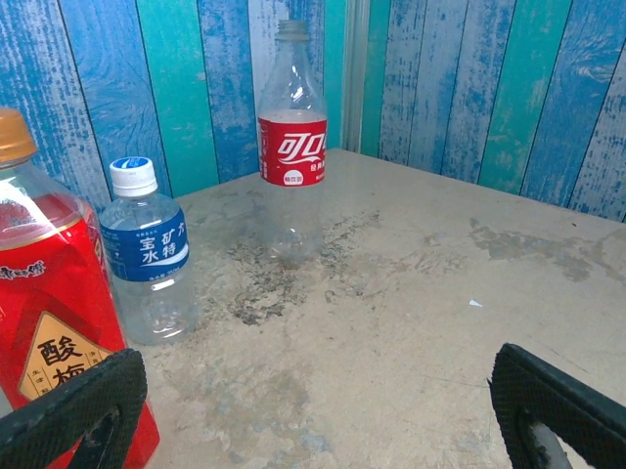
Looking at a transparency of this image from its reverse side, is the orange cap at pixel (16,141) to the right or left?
right

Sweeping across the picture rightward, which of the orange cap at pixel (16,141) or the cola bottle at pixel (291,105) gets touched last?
the cola bottle

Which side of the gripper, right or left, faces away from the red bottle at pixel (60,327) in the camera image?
right

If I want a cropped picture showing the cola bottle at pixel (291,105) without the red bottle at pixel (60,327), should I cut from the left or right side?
left

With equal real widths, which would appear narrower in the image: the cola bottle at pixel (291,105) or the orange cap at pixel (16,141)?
the cola bottle

